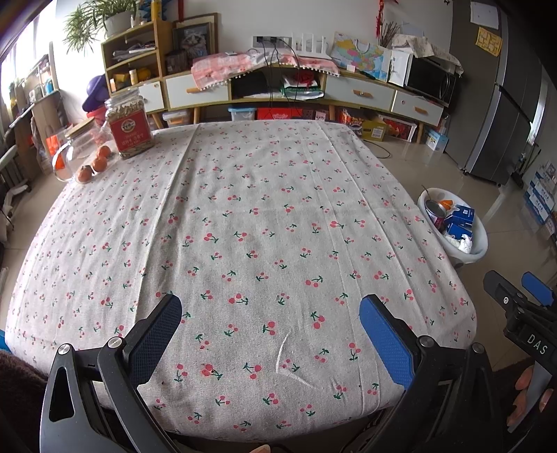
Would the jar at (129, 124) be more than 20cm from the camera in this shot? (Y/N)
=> Y
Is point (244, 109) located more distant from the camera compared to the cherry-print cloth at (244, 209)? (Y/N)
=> Y
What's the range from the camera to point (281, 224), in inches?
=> 10.3in
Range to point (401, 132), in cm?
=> 125.1cm
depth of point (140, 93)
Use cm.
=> 85.2cm
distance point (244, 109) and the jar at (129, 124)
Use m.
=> 0.953m
